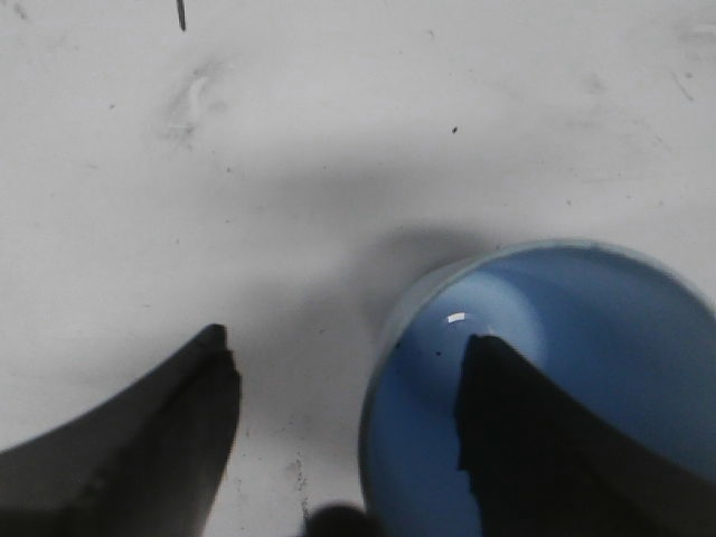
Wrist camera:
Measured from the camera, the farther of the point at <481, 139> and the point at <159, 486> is the point at <481, 139>.
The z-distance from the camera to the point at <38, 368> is 7.0 inches.
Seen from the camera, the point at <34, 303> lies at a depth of 7.0 inches.
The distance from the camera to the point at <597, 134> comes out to 7.3 inches.
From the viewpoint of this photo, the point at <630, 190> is 7.3 inches away.
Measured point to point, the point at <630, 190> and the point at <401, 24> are 3.7 inches apart.
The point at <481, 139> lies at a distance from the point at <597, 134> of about 1.5 inches.
